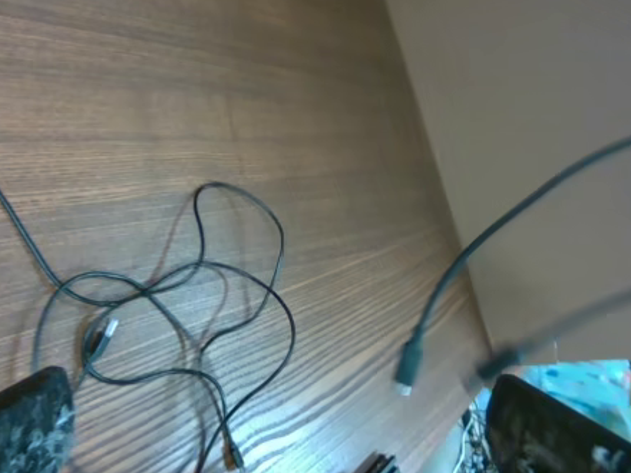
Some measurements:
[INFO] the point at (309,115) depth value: 60.7 cm
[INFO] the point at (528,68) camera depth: 75.9 cm
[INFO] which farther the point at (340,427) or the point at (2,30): the point at (340,427)
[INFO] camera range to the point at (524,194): 79.9 cm
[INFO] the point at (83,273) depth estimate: 34.4 cm
